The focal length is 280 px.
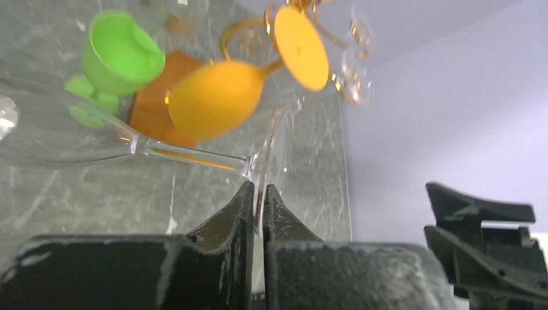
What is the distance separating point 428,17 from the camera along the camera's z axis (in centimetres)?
78.6

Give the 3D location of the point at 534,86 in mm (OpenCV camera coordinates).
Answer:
(639, -173, 675)

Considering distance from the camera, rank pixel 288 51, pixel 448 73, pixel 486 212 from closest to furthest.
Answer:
1. pixel 288 51
2. pixel 486 212
3. pixel 448 73

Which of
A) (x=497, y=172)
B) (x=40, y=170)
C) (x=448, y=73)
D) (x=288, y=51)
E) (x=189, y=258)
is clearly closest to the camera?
(x=189, y=258)

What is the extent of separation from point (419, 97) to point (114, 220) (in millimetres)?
877

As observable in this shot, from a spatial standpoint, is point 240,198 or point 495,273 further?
point 495,273

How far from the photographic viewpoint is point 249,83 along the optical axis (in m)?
0.278

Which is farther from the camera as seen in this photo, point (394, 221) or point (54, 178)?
point (394, 221)

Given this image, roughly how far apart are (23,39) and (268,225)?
489 mm

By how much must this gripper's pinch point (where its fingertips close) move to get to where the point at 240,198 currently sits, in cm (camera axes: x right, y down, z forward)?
(-0.8, 0.0, -3.2)

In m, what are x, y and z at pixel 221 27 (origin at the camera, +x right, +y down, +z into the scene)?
(-0.124, -0.310, 0.666)

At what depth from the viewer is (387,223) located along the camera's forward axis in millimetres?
860

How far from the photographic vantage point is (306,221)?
73.4 cm

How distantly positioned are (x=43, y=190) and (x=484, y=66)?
1011mm

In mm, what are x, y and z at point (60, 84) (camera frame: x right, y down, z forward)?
(-310, -106, 402)

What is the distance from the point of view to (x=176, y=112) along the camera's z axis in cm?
31.0

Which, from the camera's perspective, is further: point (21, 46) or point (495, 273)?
point (21, 46)

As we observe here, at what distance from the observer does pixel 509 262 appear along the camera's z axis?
0.300m

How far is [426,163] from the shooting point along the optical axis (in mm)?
815

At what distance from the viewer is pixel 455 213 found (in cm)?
34.1

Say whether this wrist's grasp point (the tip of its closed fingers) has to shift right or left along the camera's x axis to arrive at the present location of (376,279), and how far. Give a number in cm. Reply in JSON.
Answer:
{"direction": "right", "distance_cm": 1.8}

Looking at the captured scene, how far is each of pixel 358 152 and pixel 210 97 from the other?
2.593 feet

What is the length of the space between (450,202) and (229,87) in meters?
0.291

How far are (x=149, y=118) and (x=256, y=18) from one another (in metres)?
0.474

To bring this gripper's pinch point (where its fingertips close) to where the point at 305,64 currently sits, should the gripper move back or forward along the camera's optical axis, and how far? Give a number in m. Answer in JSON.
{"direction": "forward", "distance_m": 0.089}

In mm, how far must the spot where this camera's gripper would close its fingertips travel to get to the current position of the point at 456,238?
255

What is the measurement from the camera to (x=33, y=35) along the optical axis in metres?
0.392
